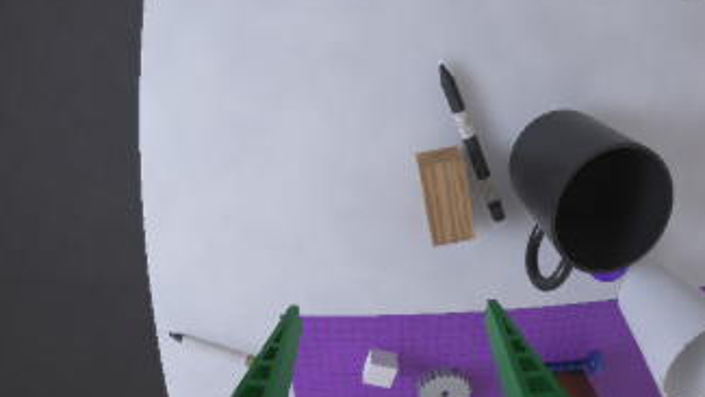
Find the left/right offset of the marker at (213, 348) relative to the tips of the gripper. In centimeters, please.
Left: 16.2 centimeters.
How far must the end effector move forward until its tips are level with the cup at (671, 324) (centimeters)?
Approx. 9.3 centimeters.
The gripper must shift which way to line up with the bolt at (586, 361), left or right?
Right.
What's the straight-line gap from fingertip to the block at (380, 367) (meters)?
Approx. 0.233 meters.
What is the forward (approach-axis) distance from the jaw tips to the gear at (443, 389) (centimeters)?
Approx. 16.5 centimeters.
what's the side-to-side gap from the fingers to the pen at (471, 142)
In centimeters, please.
Right: 5.9 centimeters.
